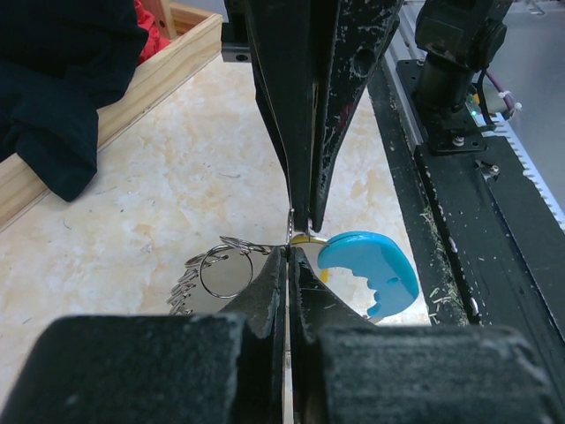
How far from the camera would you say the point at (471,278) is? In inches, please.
12.7 in.

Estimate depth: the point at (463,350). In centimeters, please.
3.2 cm.

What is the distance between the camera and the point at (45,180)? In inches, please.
14.2 in.

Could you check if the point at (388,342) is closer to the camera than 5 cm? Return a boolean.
True

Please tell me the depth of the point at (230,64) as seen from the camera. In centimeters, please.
54.5 cm.

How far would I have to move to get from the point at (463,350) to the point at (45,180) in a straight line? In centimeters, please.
42.9 cm.

